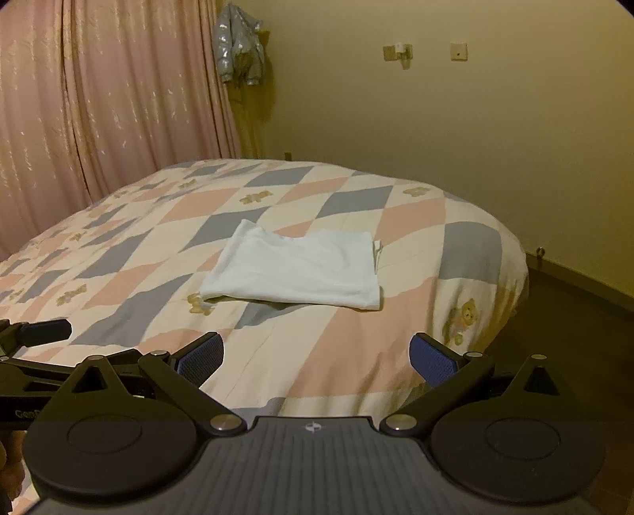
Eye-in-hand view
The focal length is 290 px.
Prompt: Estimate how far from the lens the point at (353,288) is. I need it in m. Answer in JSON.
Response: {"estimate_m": 0.359}

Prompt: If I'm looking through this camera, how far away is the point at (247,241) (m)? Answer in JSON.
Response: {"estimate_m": 0.466}

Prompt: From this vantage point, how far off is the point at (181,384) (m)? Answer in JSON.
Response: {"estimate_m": 0.068}

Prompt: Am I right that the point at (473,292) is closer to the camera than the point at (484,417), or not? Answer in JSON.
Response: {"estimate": false}

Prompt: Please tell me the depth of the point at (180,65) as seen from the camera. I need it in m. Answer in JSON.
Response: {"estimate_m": 1.573}

